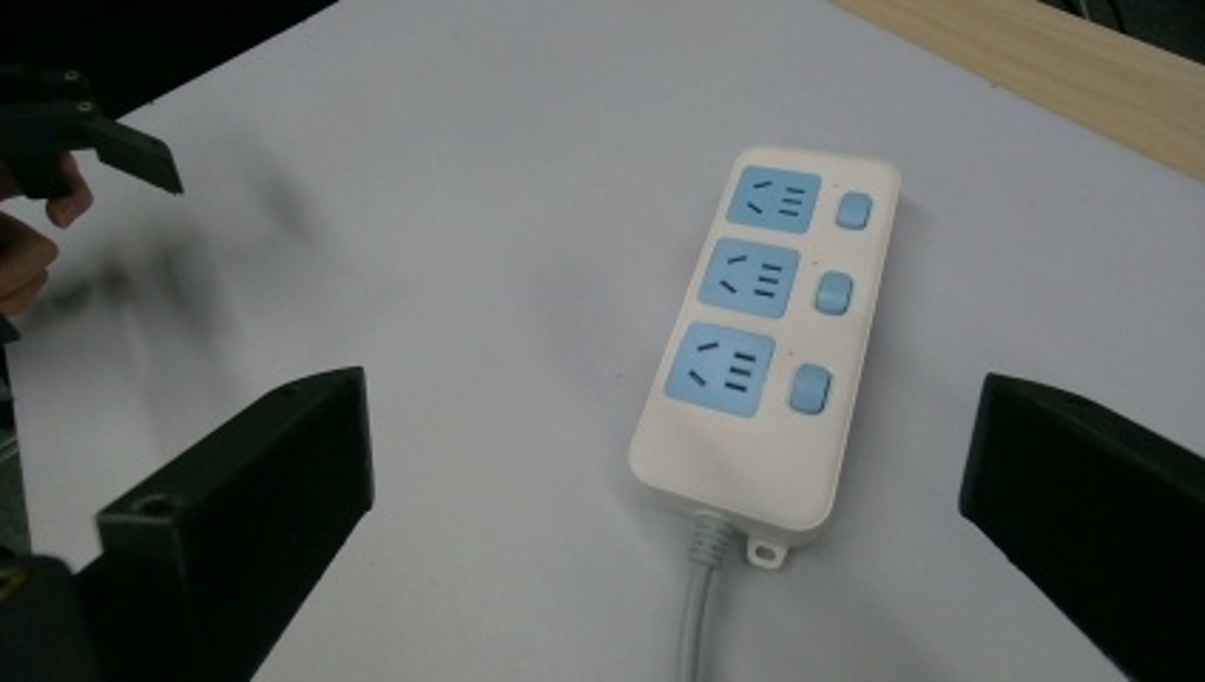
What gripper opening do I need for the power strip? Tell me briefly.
Roughly 66 millimeters.
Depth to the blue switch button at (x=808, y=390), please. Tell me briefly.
About 211 millimeters from the camera.
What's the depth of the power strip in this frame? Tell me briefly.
Around 209 millimeters.
